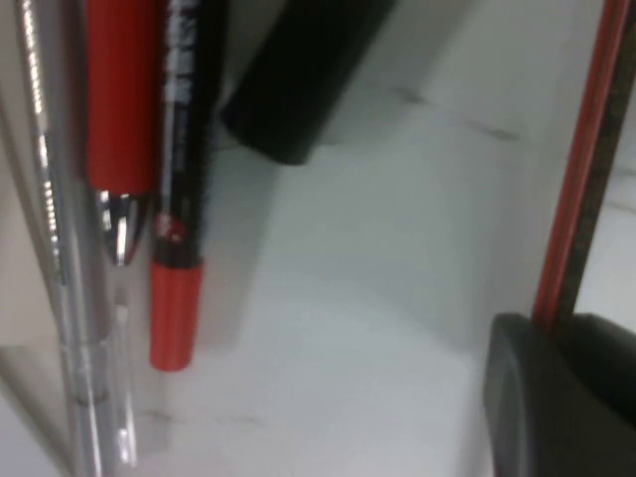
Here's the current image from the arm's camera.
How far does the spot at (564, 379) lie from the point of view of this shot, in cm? 7.7 centimeters
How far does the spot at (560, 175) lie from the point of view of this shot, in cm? 12.5 centimeters
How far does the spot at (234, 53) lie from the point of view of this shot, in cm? 11.0 centimeters
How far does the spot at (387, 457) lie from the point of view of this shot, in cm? 15.4 centimeters
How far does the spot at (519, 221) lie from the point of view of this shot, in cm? 12.9 centimeters
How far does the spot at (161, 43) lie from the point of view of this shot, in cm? 10.1 centimeters
